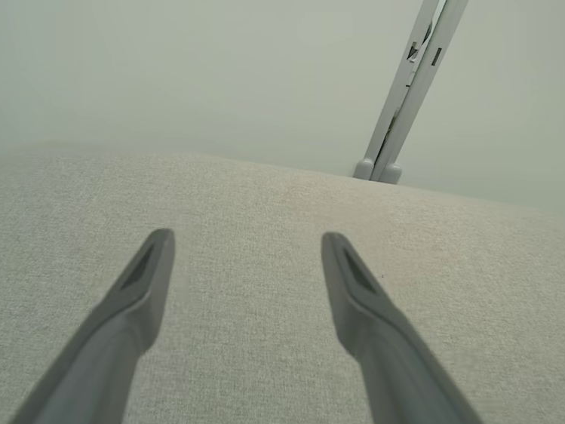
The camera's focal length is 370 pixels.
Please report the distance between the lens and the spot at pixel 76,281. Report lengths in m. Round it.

0.27 meters

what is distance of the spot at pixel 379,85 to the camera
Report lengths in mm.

810 millimeters

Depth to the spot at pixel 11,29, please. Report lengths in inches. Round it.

26 inches

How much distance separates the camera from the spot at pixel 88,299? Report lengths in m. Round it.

0.26 meters

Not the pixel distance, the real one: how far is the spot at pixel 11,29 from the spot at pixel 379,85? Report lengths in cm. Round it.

76 centimeters

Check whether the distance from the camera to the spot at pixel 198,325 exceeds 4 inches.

yep

